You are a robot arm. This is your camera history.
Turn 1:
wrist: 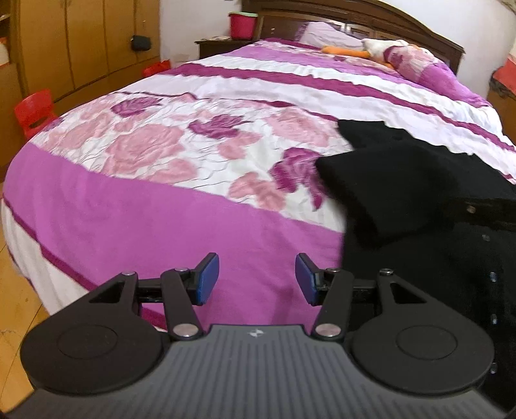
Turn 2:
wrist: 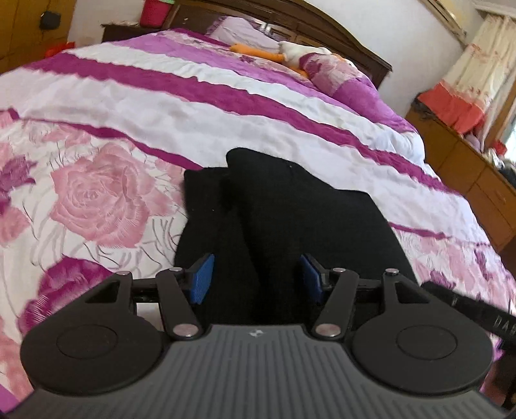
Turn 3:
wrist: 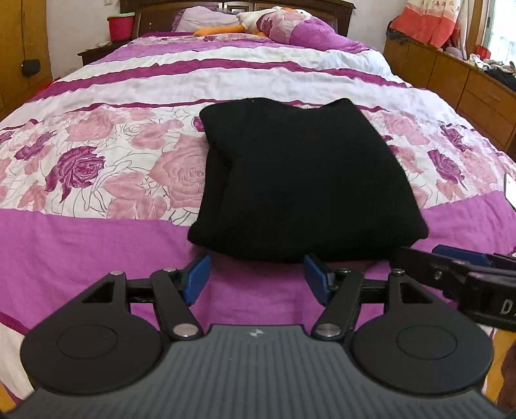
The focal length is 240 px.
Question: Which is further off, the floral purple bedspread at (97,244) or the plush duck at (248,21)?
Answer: The plush duck

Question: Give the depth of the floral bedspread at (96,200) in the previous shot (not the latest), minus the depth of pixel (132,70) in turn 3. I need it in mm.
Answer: -458 mm

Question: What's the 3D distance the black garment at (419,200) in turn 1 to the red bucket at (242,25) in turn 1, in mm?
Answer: Approximately 2113 mm

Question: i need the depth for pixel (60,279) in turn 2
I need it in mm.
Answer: Approximately 111 mm

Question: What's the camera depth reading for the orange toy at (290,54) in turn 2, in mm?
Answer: Approximately 1283 mm

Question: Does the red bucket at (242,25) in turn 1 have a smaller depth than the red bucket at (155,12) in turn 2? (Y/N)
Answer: N

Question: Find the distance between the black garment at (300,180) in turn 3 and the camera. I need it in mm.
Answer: Approximately 192 mm

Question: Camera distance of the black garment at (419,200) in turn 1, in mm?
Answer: Approximately 232 mm

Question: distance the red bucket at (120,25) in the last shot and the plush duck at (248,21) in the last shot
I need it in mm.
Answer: Approximately 1124 mm

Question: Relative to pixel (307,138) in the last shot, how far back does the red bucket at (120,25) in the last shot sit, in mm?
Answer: Approximately 1129 mm

